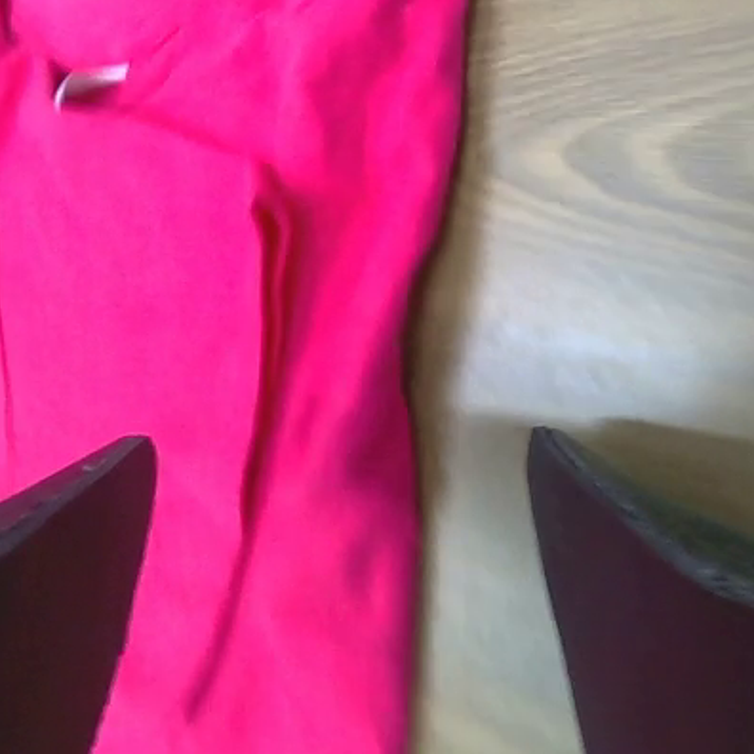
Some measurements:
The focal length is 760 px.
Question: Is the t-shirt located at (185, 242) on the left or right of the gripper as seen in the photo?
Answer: It's left for the t-shirt.

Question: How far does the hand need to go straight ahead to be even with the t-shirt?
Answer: 8.9 centimeters.

